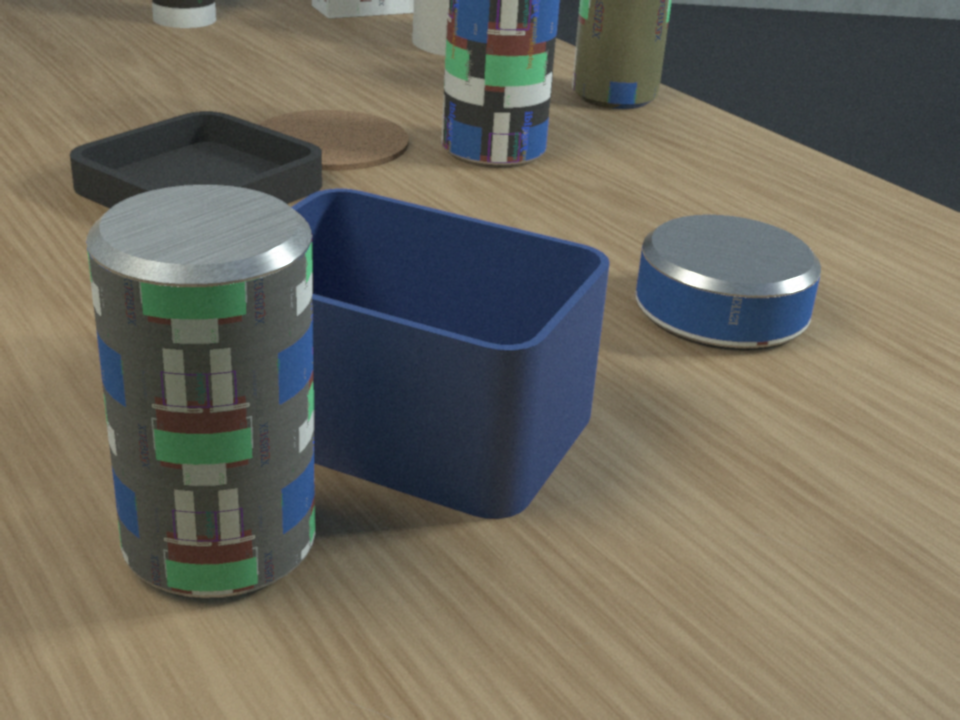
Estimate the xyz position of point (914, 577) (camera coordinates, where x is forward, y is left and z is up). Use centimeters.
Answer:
(43.5, -15.4, -7.7)

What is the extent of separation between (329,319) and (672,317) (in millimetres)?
195

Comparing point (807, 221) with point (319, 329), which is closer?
point (319, 329)

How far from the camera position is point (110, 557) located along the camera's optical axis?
1.373 ft

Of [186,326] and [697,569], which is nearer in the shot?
[186,326]

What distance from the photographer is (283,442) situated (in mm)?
383

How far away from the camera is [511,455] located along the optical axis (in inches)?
17.18

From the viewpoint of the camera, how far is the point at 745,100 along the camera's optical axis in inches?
113.36

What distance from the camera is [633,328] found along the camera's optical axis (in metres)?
0.583

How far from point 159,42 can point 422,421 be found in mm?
605

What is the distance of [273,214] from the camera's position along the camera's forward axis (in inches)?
14.77

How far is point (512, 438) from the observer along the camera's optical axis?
0.433 metres

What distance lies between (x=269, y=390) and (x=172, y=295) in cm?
4.4

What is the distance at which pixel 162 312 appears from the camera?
346 millimetres

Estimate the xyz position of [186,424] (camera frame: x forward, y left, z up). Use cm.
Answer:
(36.4, 8.7, -1.9)

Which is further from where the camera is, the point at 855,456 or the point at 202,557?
the point at 855,456

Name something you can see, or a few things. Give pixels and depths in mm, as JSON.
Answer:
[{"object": "tray", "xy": [196, 159], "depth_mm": 727}]

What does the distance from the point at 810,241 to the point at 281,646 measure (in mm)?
417
